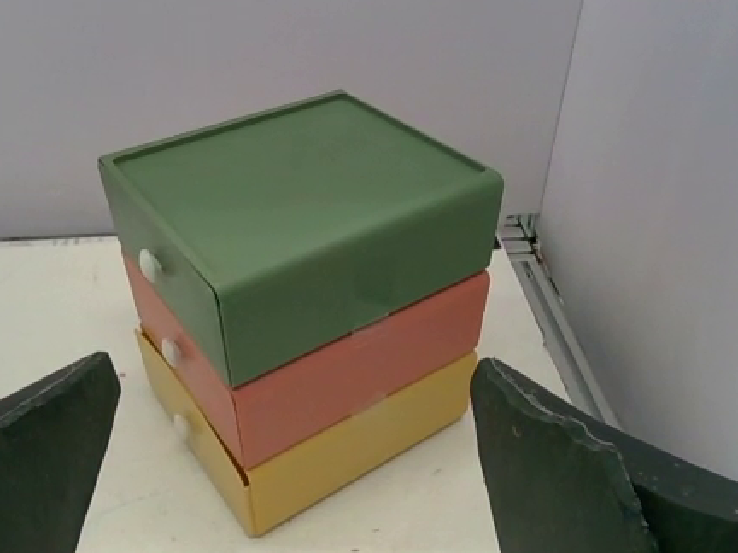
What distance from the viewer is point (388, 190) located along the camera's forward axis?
408 mm

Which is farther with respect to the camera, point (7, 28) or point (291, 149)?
point (7, 28)

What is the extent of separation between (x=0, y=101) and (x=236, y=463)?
506mm

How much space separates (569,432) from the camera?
100 mm

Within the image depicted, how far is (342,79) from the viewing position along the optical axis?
710mm

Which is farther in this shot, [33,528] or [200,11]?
[200,11]

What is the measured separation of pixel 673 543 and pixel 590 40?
684 millimetres

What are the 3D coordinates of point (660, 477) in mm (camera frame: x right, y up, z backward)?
(36, -25, -85)

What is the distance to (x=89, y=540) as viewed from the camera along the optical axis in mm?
450

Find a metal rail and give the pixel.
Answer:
(550, 306)

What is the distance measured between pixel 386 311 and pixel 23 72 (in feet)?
1.657

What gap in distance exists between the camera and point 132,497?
1.571 feet

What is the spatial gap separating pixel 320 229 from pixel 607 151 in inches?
14.77

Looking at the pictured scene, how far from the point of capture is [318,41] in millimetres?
684

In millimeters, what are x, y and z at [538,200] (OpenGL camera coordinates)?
(202, 90, -821)

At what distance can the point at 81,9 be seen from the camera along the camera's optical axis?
64.1cm

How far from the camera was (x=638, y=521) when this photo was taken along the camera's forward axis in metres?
0.076

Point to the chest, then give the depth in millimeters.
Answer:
[303, 306], 368 millimeters

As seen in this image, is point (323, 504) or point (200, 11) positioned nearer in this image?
point (323, 504)
